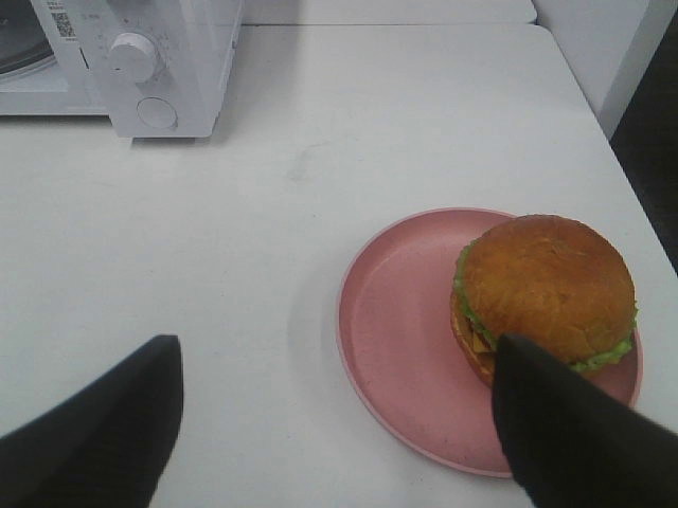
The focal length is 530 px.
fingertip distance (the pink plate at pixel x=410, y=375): 26 centimeters
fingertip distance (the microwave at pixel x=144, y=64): 39 centimeters
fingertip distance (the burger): 21 centimeters
